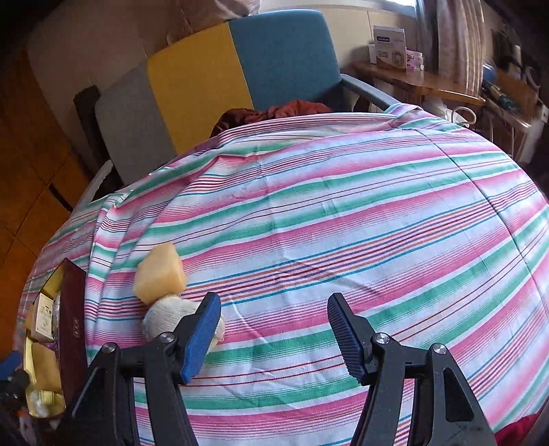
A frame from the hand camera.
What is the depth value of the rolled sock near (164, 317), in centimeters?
It's roughly 15.6 centimeters from the lens.

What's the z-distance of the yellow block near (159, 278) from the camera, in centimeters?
Maybe 18.4 centimeters.

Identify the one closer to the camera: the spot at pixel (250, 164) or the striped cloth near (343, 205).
It's the striped cloth near (343, 205).

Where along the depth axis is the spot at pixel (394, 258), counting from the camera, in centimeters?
Its depth is about 18.6 centimeters.

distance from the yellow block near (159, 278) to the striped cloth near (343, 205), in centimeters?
Around 21.9 centimeters, point to point.

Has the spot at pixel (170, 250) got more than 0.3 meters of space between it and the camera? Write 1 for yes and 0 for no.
0

